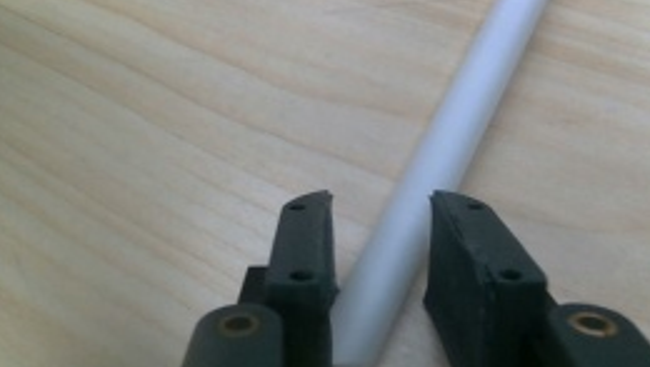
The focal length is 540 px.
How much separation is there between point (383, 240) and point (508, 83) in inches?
2.52

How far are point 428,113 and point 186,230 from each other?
6.5 cm

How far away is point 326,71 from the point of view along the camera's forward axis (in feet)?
0.48

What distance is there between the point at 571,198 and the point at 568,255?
0.01 metres

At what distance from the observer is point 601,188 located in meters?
0.12

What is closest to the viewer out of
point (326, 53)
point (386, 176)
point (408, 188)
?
point (408, 188)

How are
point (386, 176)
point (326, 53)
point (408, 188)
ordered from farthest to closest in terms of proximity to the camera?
1. point (326, 53)
2. point (386, 176)
3. point (408, 188)

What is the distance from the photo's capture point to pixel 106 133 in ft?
0.47

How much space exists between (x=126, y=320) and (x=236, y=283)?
2.5 centimetres

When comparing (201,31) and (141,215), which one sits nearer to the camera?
(141,215)

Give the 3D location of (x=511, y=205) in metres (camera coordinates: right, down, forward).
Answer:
(0.042, 0.005, 0.121)

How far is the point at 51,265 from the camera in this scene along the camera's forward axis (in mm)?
126

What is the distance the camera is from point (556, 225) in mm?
117

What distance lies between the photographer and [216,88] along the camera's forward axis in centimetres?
14.8

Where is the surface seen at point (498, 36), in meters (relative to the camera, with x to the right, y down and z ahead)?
(0.044, -0.037, 0.138)

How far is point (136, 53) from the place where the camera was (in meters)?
0.16

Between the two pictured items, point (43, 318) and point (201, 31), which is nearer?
point (43, 318)

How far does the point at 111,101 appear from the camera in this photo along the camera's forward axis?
0.15m

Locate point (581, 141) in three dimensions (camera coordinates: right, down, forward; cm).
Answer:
(6.0, -1.0, 12.7)

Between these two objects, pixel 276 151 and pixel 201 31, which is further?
pixel 201 31

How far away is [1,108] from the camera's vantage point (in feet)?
0.50
